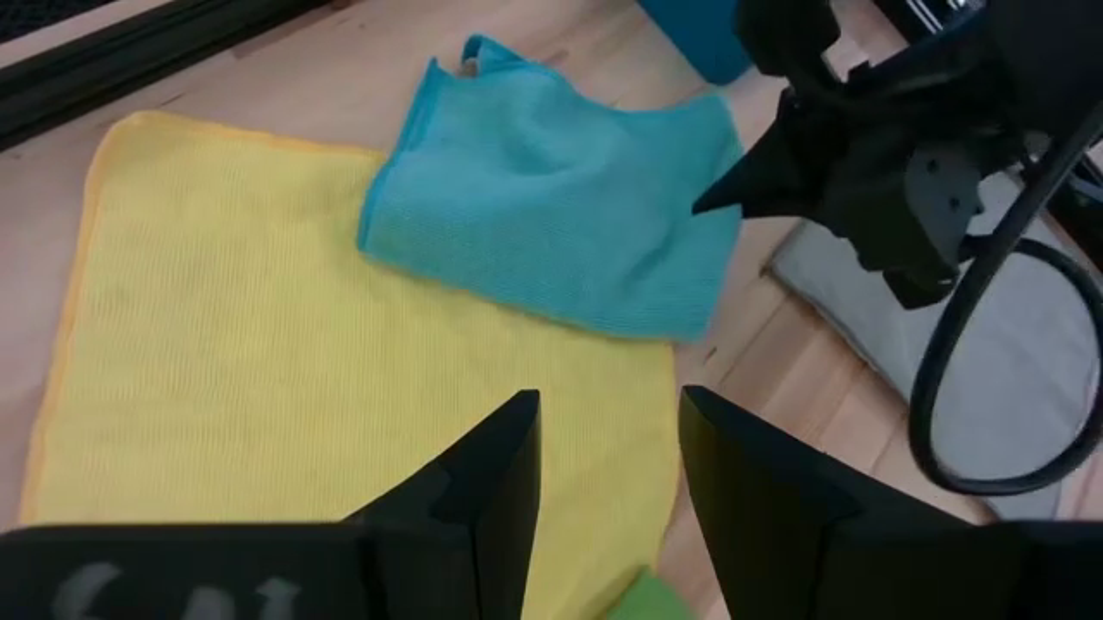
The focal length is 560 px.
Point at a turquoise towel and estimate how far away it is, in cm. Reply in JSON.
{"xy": [538, 186], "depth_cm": 29.6}
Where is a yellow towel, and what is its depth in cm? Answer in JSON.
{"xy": [273, 371], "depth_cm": 26.2}
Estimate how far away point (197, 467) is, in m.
0.242
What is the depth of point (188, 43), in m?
0.278
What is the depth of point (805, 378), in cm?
37.5
